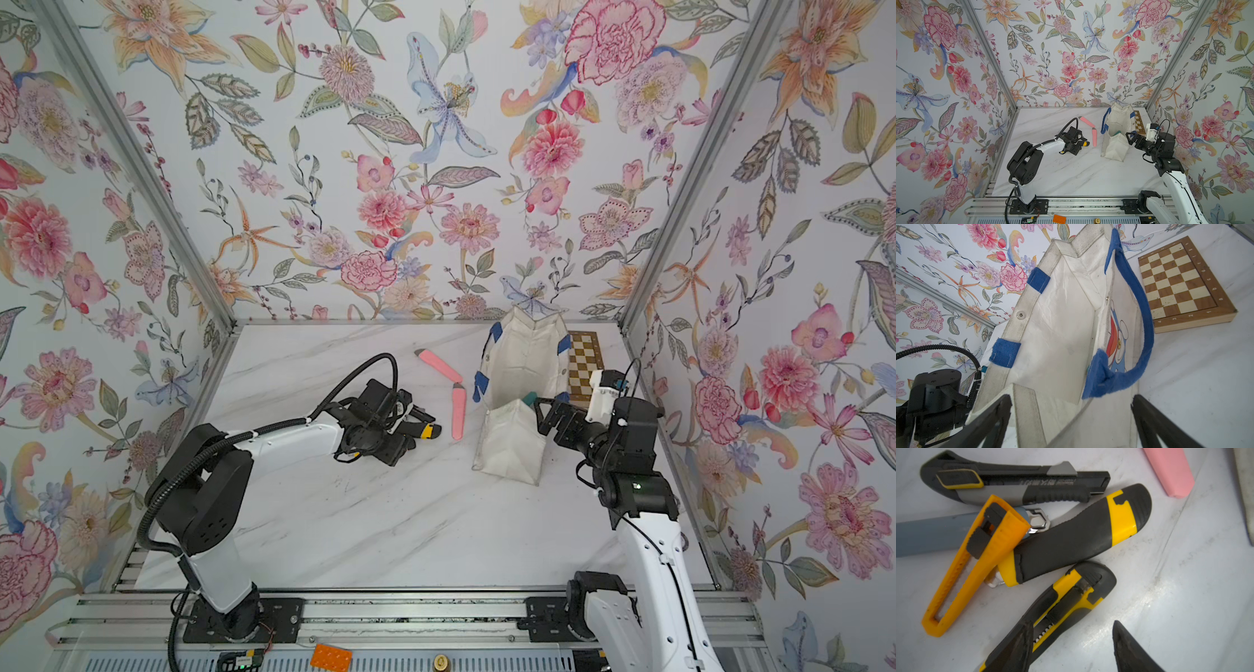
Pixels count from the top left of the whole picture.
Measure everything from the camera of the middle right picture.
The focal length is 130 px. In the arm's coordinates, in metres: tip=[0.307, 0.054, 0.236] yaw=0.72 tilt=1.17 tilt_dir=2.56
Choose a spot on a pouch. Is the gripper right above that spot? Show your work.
Pouch: pixel (1061, 340)
Going straight down, the gripper lands at: (1131, 419)
Offset right in the image ≈ -0.087 m
Offset up in the image ≈ 0.131 m
Image right, in the arm's axes = (cos(yaw), sin(yaw)) = (cos(0.72), sin(0.72)) = (0.752, 0.659)
Image up, in the arm's axes = (-sin(yaw), cos(yaw)) = (-0.659, 0.752)
Move = offset right × image right + offset up × image up = -0.087 × (0.752, 0.659) + 0.131 × (-0.659, 0.752) = (-0.152, 0.041) m
New position = tip + move = (0.307, 0.054) + (-0.152, 0.041) = (0.155, 0.095) m
Length of the move = √((-0.152)² + 0.041²) = 0.157 m
Lined up (within 0.02 m)? 0.157 ≥ 0.02, so no
